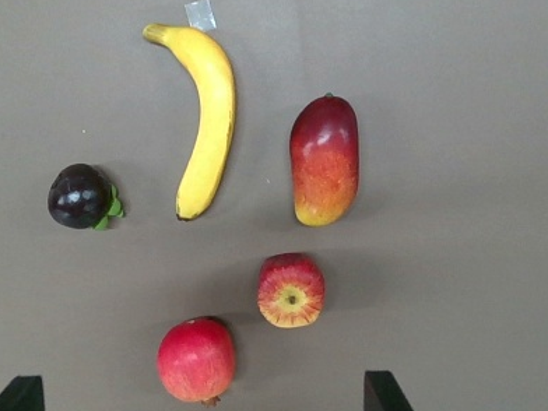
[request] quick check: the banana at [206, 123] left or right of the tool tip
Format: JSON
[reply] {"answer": "left"}
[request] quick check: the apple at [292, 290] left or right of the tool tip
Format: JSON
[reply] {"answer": "right"}
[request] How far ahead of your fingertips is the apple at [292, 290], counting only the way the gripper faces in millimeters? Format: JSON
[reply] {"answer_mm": 327}
